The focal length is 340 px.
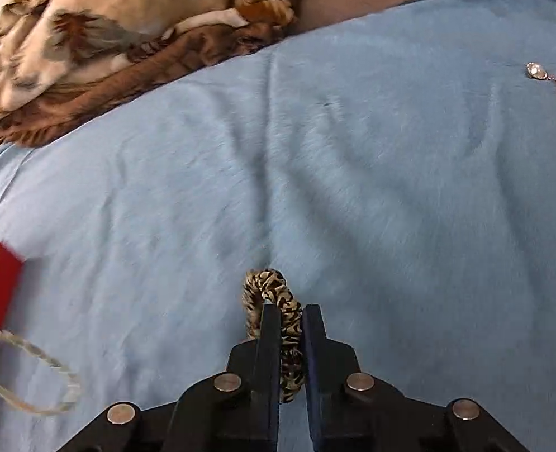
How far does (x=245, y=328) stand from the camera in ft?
0.569

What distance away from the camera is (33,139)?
51.0cm

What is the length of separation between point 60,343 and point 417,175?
27.5 centimetres

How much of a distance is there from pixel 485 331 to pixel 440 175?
98 millimetres

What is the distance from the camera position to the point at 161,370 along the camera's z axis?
0.173 metres

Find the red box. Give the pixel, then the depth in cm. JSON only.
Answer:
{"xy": [6, 280], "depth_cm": 26.8}

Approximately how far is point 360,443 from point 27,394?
10.14 inches

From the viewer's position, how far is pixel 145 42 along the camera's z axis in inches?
15.98

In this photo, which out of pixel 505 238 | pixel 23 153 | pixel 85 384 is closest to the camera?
pixel 505 238

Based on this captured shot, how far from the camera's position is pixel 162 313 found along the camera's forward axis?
0.198 metres

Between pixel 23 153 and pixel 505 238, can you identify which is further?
pixel 23 153

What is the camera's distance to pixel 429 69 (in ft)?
0.844

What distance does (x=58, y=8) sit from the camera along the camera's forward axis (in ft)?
1.155

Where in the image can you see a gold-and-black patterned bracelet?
(260, 285)

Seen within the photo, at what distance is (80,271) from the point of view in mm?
251

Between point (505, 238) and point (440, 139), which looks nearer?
point (505, 238)

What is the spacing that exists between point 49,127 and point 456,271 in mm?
648

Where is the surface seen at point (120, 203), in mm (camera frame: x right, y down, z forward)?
(-142, -21, 288)

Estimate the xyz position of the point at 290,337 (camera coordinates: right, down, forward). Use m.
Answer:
(0.005, 0.041, 0.121)
